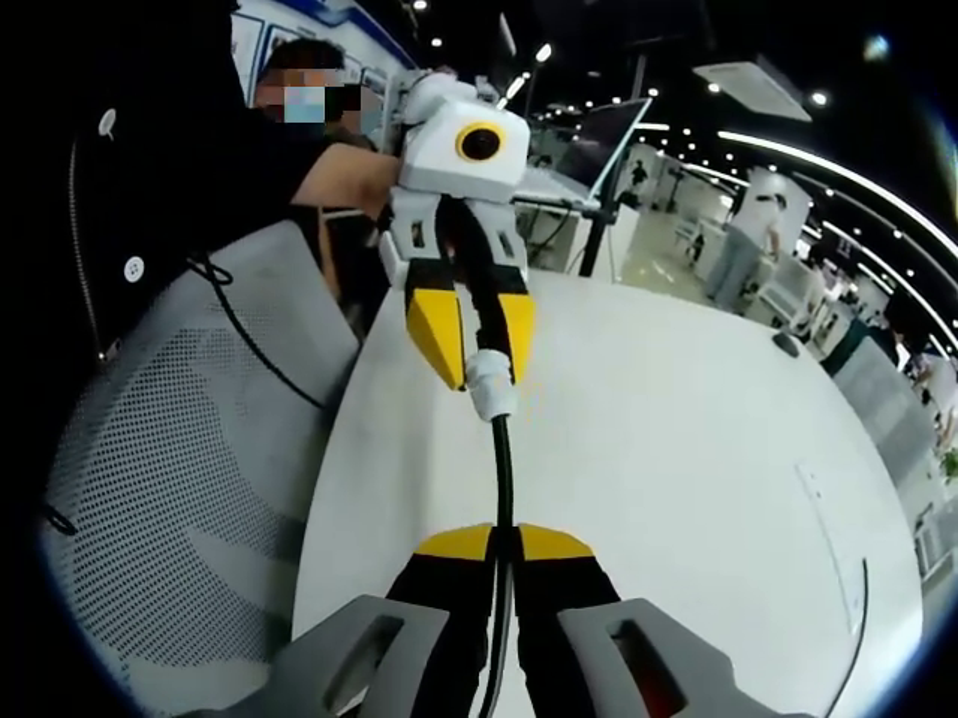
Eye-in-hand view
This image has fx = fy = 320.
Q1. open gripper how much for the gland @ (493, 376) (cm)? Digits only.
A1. 1.9

